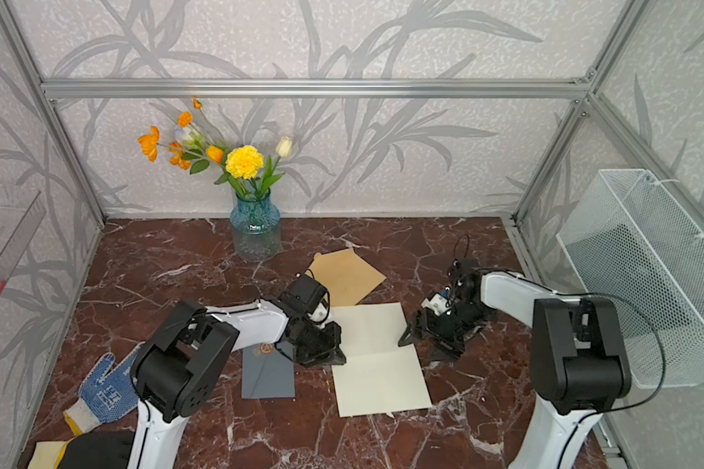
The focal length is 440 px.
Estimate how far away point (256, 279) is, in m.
1.097
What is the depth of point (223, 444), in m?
0.849
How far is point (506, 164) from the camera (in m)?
1.151
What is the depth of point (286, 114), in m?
1.043
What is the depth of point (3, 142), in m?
0.878
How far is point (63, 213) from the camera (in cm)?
110.6
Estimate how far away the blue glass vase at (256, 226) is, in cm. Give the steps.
Endpoints: (231, 228), (280, 224)
Physical size ≈ 12.0 cm
Size in pixels = √((280 - 231)² + (228 - 224)²) = 49 px
Distance from the camera = focal length × physical size / size in pixels = 440 × 12.0 / 49 = 107.8 cm
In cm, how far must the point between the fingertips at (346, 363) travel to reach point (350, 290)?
19.7
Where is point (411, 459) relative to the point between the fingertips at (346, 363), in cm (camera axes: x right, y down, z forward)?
10.9, 15.2, -11.6
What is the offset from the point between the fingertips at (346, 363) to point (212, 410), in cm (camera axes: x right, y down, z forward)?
-27.5, 8.2, -5.5
